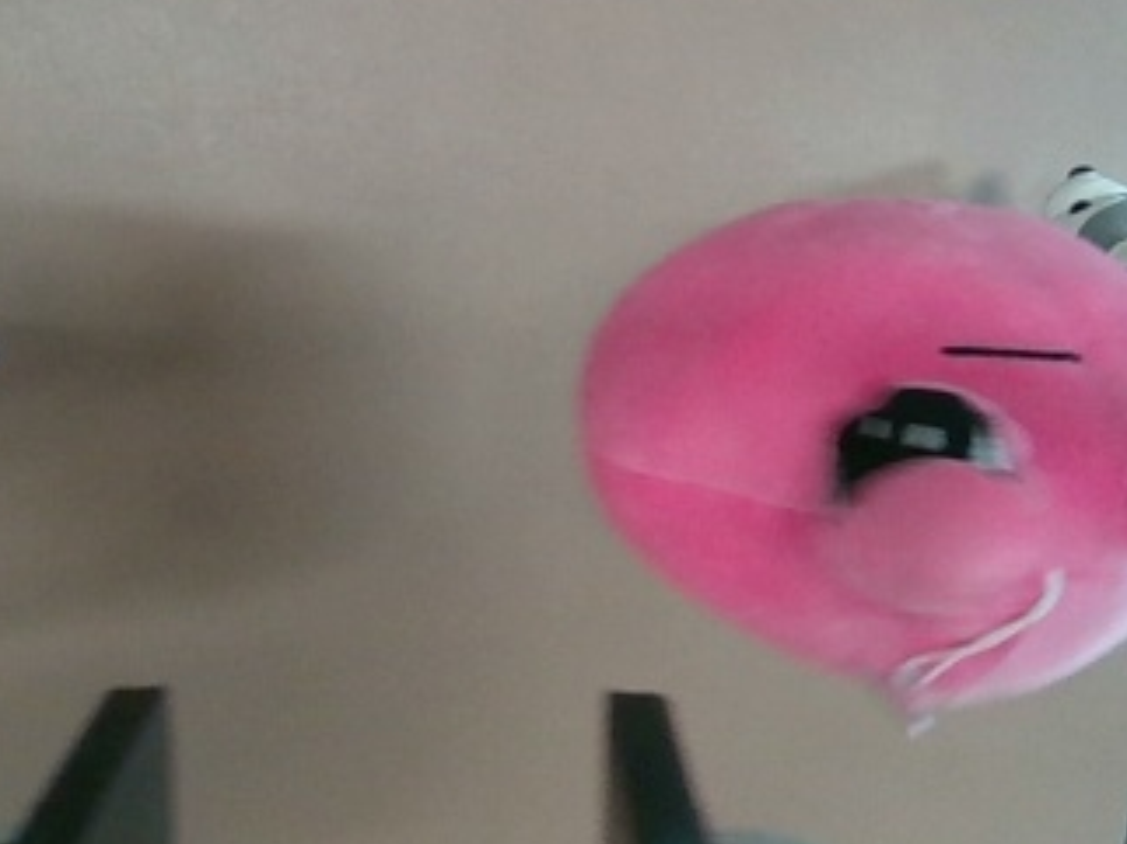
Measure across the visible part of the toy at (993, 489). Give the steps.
Real span ≈ 13.2 cm
Endpoints: (925, 203), (1040, 684)
Span in pixels = √((1040 − 925)² + (684 − 203)²) = 495 px
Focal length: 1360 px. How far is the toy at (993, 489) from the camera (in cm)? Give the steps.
Distance = focal length × real span / span in pixels = 1360 × 13.2 / 495 = 36.3 cm
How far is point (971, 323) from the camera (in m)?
0.35
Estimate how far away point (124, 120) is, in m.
0.54
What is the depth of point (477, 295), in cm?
66.0
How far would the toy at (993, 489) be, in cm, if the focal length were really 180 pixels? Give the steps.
Distance = focal length × real span / span in pixels = 180 × 13.2 / 495 = 4.8 cm
